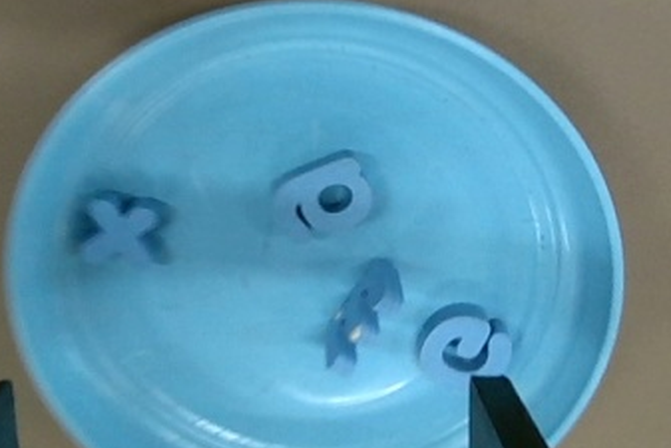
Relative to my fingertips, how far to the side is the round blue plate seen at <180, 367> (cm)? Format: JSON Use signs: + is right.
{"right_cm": -3.0}

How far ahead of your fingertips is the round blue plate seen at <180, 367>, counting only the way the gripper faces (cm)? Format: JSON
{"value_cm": 11.3}

